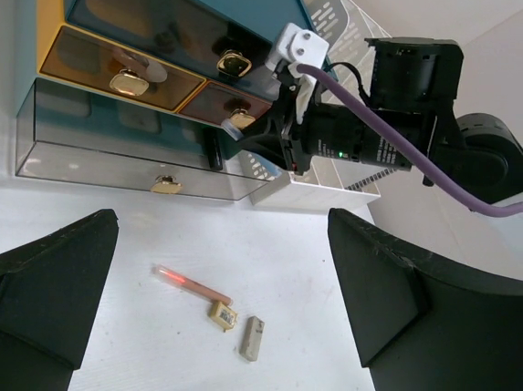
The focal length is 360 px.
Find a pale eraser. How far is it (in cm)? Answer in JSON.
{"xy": [254, 332], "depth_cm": 48.1}
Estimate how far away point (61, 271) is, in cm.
10.5
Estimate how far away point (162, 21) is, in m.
0.328
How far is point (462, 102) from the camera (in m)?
0.842
